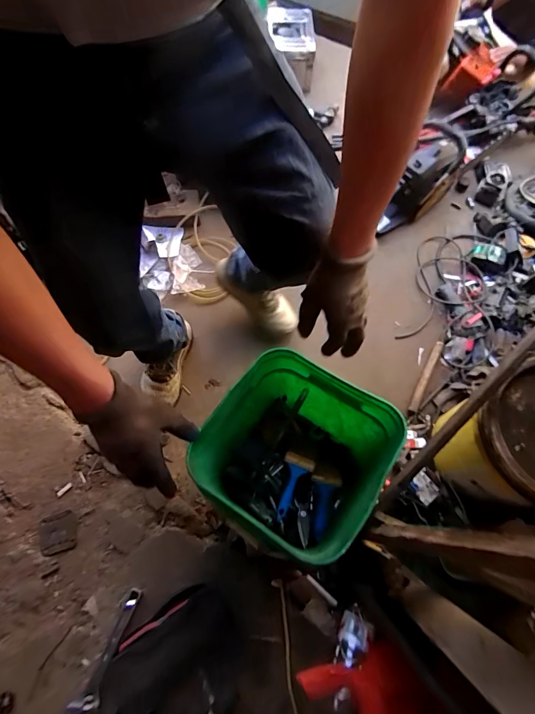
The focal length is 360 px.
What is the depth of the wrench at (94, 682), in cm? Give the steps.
Edges: (141, 591), (75, 713)
Actual size across the view ≈ 28.3 cm
Size in pixels = √((141 − 75)² + (713 − 591)²) = 139 px
Depth = focal length × actual size ÷ size in pixels = 360 × 28.3 ÷ 139 = 73.3 cm
